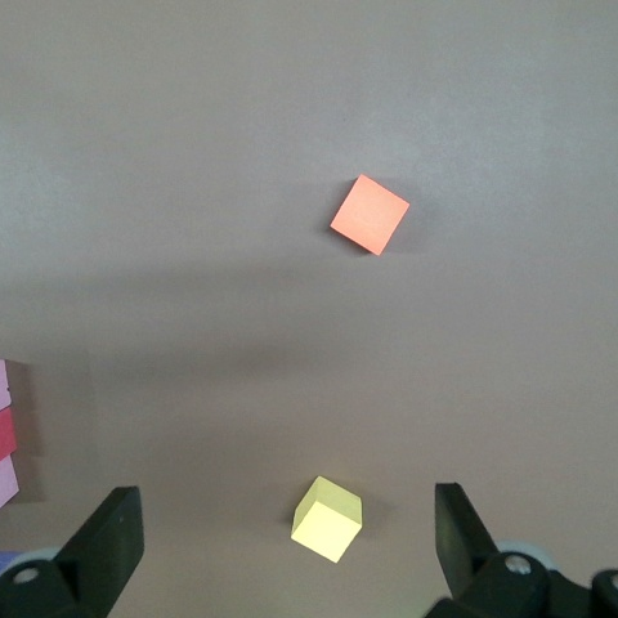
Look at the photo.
How far sideways must you move the gripper to be aligned with the yellow block near 328,511? (in cm) Answer in a sentence.
I'd say 2.2 cm to the right.
From the wrist camera, does the orange block near 368,215 show up left or right of the gripper? Tell me briefly.
Confirmed: right.
Depth of the orange block near 368,215 from the viewer? (in cm) Answer in a sentence.
The orange block near 368,215 sits about 51.2 cm away.
how far in front of the tool tip is the yellow block near 328,511, along the approach
(in cm) Tell me briefly.
The yellow block near 328,511: 39.1 cm.
